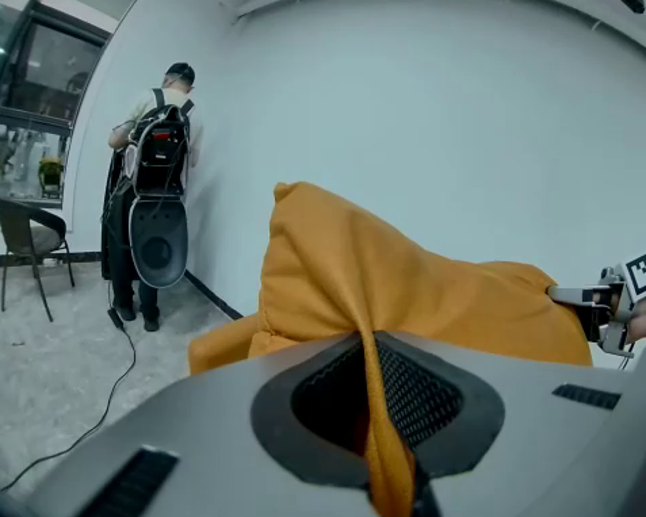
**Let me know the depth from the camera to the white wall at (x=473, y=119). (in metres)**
~0.636 m

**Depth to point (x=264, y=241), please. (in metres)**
~1.235 m

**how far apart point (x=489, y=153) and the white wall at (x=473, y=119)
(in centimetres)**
~18.7 cm

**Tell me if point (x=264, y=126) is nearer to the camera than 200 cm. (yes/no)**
yes

